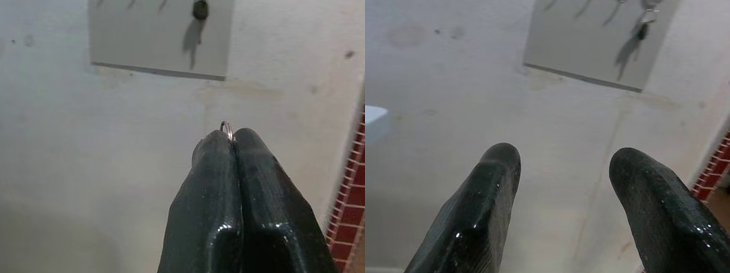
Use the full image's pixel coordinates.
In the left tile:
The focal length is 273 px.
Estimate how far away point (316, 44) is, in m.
0.514
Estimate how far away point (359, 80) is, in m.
0.527
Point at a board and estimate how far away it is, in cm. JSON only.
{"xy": [159, 28], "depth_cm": 52.3}
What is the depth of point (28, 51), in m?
0.585
